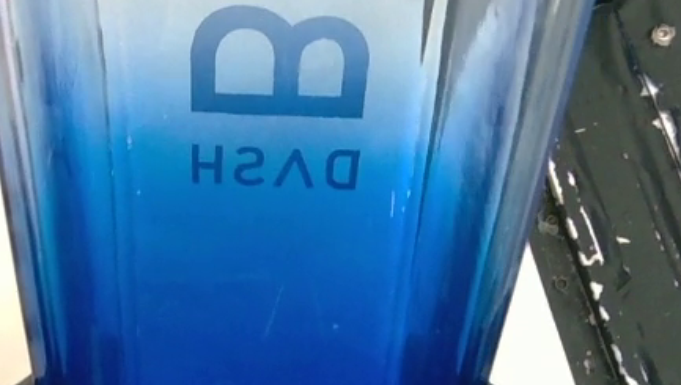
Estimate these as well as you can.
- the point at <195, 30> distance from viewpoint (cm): 7.2
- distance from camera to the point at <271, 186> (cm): 8.0
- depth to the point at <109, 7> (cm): 7.0
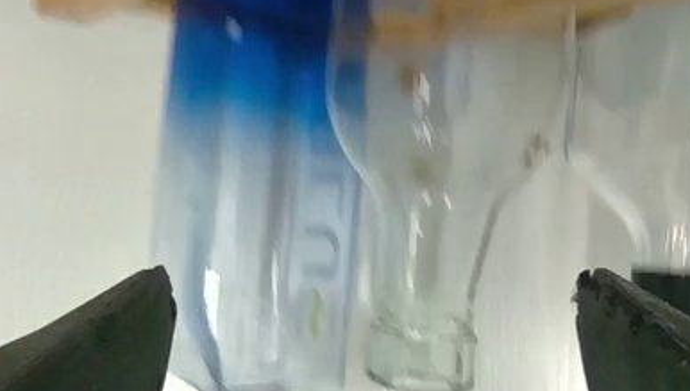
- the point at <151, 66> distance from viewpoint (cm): 38.0
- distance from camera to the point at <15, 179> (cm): 39.2
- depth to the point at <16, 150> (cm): 39.3
